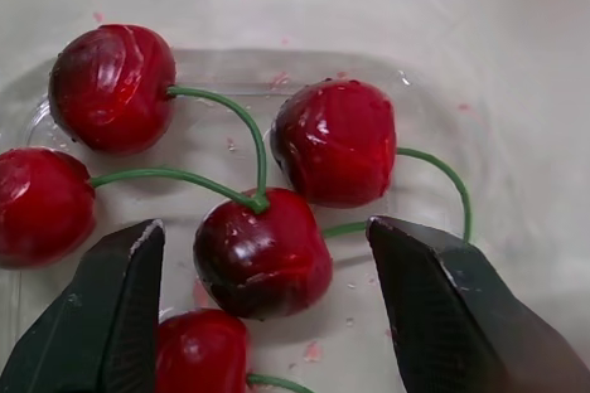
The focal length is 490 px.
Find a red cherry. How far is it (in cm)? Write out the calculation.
Location: (333, 139)
Edge pixels: (333, 81), (333, 207)
Span in pixels = 207 - 81 = 126 px
Physical span ≈ 3.0 cm
Depth = focal length · physical span / span in pixels = 490 · 3.0 / 126 = 11.7 cm
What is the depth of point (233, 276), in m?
0.110
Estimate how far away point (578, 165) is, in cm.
13.4
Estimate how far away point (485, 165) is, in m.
0.133
